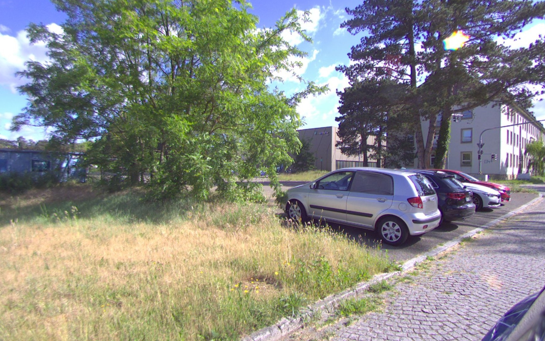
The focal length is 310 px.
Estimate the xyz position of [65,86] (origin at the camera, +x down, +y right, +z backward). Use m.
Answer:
(-2.34, -6.01, -8.69)

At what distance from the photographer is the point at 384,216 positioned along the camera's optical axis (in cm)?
666

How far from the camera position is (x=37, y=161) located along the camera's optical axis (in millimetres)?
13418

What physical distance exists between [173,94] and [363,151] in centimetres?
4558

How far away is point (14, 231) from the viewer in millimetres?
5063

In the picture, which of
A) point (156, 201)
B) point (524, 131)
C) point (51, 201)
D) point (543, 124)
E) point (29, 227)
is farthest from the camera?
point (543, 124)

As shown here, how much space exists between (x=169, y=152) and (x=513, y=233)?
9.59 m

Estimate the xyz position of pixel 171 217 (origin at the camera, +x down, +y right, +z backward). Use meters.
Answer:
(1.05, -2.35, -7.10)

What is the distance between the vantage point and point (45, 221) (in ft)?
20.7

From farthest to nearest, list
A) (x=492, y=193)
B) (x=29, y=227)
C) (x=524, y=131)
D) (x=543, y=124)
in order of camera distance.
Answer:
(x=543, y=124), (x=524, y=131), (x=492, y=193), (x=29, y=227)

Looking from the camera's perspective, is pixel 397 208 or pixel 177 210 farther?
pixel 177 210

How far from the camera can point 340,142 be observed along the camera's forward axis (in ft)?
187

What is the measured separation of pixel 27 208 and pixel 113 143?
210 inches

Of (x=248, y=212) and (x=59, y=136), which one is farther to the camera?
(x=59, y=136)

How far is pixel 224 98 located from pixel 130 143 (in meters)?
4.25

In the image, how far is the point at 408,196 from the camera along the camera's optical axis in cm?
618

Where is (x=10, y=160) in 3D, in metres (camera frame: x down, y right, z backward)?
(-0.42, -11.20, -12.72)

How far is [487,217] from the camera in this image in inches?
413

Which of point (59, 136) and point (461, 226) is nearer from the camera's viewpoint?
point (461, 226)

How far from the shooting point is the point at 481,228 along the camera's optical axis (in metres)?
8.56

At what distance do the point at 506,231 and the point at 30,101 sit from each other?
52.1 feet

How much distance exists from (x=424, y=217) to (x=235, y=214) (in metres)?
4.02

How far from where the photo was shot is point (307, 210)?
773 centimetres
